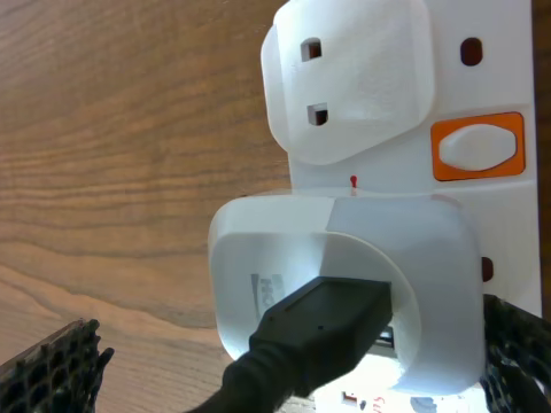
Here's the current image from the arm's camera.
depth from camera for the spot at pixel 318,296 Approximately 7.0 centimetres.
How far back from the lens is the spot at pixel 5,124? Roughly 24.5 centimetres.
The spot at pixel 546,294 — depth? It's about 11.1 centimetres away.
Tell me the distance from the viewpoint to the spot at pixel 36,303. Close to 26.3 centimetres.
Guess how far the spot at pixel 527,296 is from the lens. The depth is 9.8 centimetres.
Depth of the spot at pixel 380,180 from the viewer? 10.4 centimetres or so.
